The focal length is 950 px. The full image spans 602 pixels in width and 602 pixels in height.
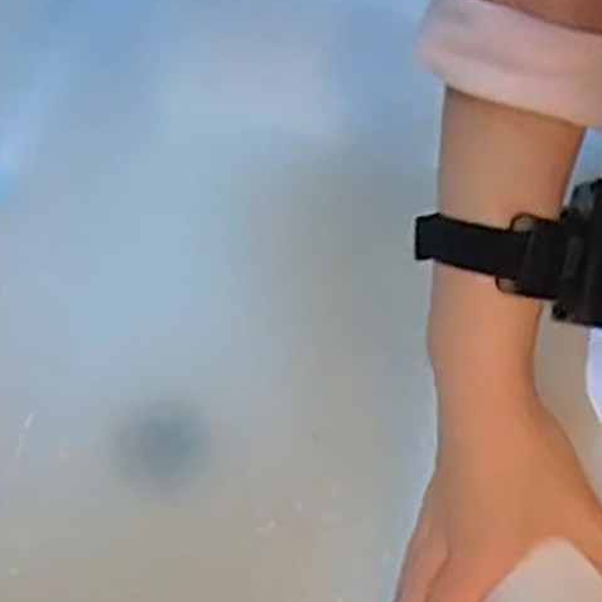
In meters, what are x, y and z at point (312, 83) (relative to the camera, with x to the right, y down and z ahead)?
(0.009, -0.171, 0.738)

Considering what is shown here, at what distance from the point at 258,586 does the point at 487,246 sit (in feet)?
0.885

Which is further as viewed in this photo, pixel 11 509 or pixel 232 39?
pixel 232 39

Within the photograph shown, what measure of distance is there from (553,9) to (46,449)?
38.3cm

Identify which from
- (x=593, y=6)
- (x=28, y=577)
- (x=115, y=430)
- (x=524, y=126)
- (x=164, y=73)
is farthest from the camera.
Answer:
(x=164, y=73)

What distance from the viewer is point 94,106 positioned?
0.660 m

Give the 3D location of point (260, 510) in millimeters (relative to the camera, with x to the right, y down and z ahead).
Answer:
(-26, 129, 602)

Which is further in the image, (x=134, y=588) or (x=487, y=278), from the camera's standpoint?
(x=134, y=588)

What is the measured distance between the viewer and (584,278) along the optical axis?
45.2cm

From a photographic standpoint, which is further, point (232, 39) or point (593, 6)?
point (232, 39)

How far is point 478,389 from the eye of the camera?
1.435 feet

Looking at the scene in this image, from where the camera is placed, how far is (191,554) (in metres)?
0.580

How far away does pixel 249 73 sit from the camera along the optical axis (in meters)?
0.714

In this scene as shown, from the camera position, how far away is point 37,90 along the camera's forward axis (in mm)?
633

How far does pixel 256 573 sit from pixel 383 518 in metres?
0.085

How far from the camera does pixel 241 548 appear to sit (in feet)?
1.929

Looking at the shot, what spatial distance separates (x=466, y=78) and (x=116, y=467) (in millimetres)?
333

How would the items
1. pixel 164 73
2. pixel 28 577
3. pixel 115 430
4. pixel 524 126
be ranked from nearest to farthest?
pixel 524 126
pixel 28 577
pixel 115 430
pixel 164 73

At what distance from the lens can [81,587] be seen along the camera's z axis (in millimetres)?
555

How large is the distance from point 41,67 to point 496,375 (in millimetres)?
379

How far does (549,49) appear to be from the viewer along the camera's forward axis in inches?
14.85

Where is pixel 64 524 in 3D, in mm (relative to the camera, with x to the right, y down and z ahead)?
(-139, 130, 562)

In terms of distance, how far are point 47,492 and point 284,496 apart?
0.147m
